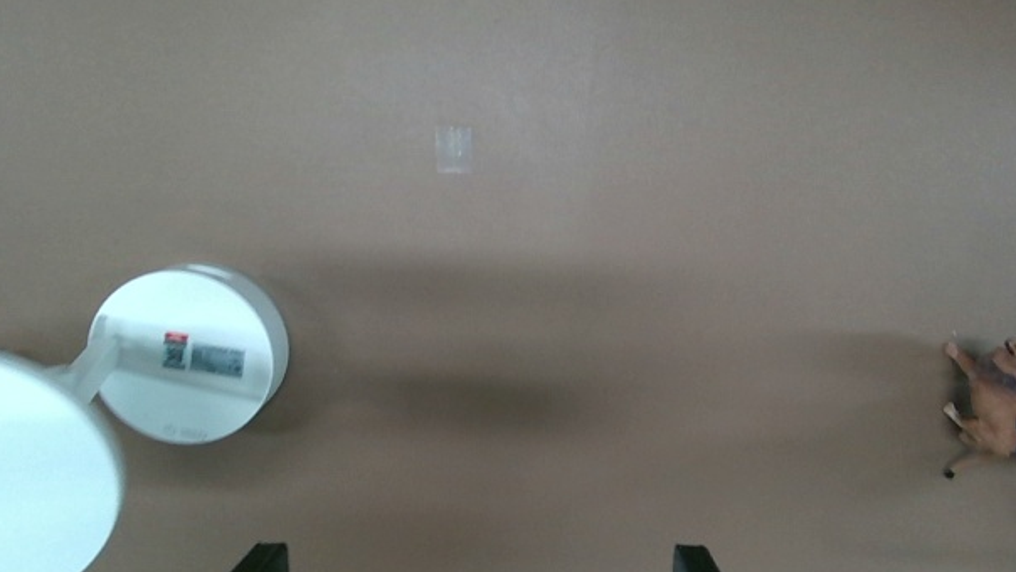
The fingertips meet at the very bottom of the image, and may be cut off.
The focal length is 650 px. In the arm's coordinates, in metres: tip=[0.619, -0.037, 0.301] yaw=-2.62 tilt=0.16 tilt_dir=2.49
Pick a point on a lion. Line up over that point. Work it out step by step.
Lion: at (1006, 377)
Where the gripper would land: (480, 299)
Gap right in the image ≈ 0.361 m
Gap up in the image ≈ -0.056 m
Image right, in the arm's axes = (cos(yaw), sin(yaw)) = (cos(-2.62), sin(-2.62)) = (-0.867, -0.498)
Image up, in the arm's axes = (-sin(yaw), cos(yaw)) = (0.498, -0.867)
Move = gap right * image right + gap up * image up = 0.361 * (-0.867, -0.498) + (-0.056) * (0.498, -0.867) = (-0.341, -0.131) m
Target = tip + move = (0.619, -0.037) + (-0.341, -0.131) = (0.278, -0.168) m
Distance to move = sqrt((-0.341)^2 + (-0.131)^2) = 0.365 m
Lined up already (within 0.02 m)? 0.365 >= 0.02, so no
